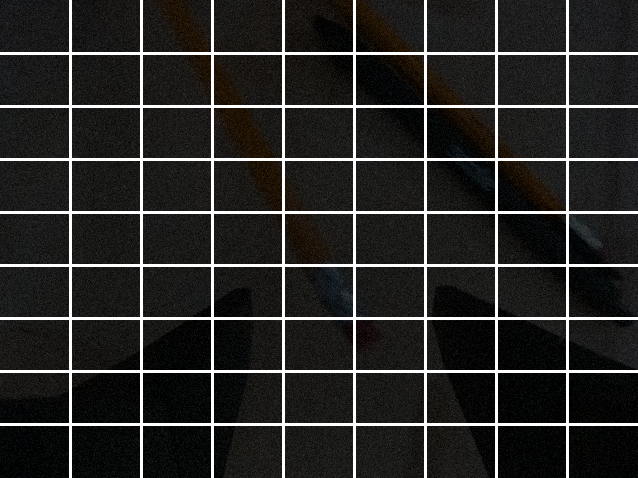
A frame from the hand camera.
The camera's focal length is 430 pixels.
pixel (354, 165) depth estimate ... 0.142 metres.
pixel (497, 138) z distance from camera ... 0.146 metres.
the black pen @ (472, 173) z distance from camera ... 0.141 metres.
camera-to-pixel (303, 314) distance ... 0.132 metres.
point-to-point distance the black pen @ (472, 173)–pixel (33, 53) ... 0.146 metres.
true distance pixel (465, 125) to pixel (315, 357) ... 0.090 metres.
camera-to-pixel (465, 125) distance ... 0.144 metres.
